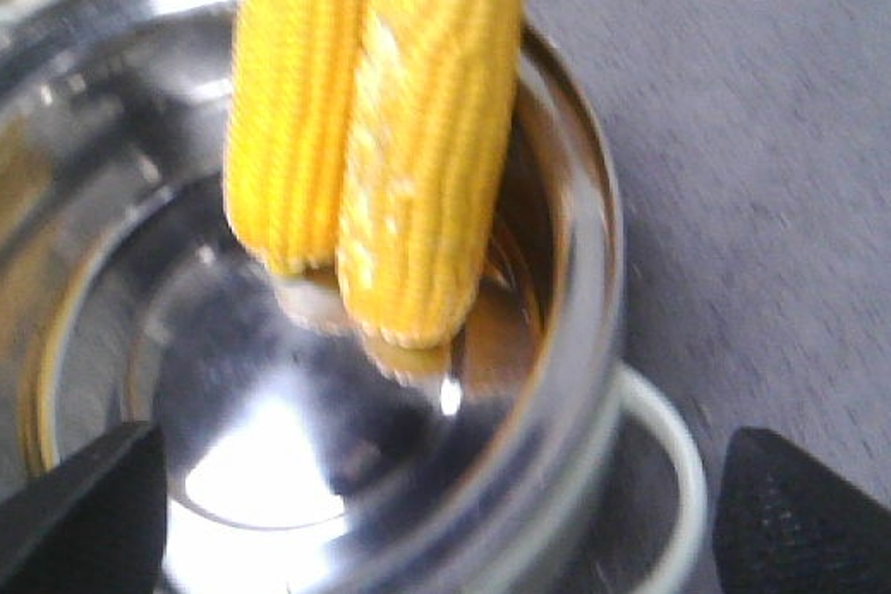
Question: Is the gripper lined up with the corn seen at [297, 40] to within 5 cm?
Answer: nope

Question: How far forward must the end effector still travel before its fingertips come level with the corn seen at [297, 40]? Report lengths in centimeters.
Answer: 16.9 cm

